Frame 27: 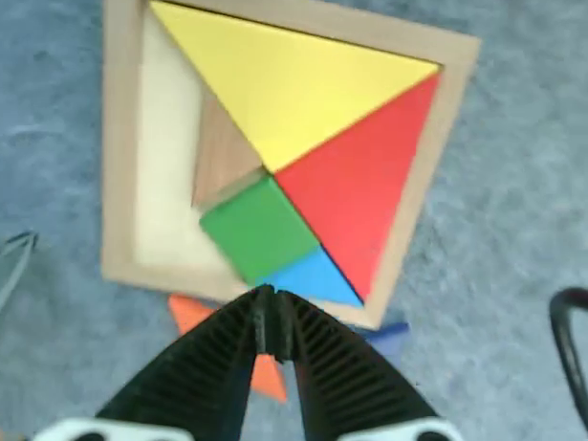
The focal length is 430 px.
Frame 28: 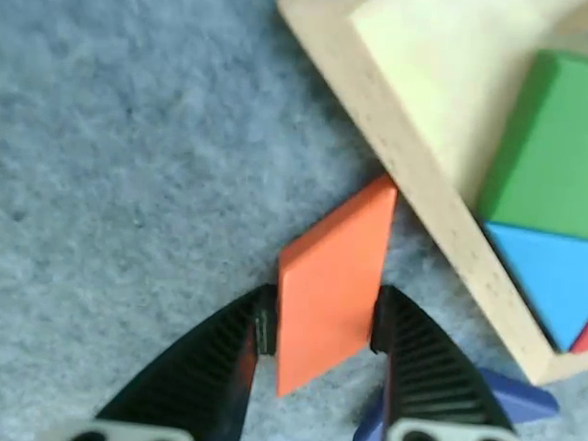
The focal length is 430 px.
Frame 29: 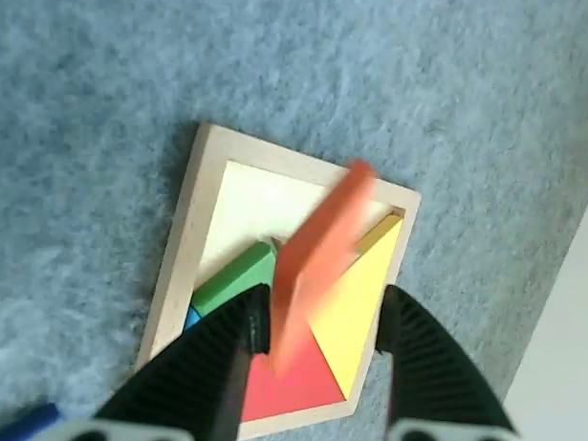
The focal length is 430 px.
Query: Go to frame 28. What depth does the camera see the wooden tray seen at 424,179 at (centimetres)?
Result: 9.1 centimeters.
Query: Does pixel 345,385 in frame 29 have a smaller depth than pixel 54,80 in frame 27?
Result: No.
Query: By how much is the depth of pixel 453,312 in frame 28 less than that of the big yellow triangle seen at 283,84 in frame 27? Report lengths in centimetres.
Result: 2.6 centimeters.
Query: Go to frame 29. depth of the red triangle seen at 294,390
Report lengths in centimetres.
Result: 19.2 centimeters.
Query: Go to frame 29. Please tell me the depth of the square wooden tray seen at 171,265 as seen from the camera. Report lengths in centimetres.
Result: 14.1 centimeters.
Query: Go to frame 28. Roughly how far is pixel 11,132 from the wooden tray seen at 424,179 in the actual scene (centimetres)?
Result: 9.4 centimeters.
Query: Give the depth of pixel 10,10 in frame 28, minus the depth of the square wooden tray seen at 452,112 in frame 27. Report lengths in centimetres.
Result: -6.0 centimeters.
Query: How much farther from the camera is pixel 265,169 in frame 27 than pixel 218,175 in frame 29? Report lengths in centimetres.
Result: 2.3 centimeters.
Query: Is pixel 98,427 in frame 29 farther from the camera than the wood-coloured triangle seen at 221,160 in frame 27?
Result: No.
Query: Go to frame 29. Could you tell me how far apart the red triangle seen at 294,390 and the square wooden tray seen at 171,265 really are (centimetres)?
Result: 8.9 centimeters.
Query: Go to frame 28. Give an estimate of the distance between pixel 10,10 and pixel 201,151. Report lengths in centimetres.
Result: 4.6 centimeters.
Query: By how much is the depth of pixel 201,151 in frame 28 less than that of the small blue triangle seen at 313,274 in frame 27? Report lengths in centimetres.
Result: 7.7 centimeters.
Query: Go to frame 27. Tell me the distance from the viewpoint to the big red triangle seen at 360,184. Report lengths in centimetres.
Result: 16.0 centimeters.
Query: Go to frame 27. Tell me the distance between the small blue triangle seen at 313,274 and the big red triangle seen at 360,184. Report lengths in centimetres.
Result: 4.3 centimeters.
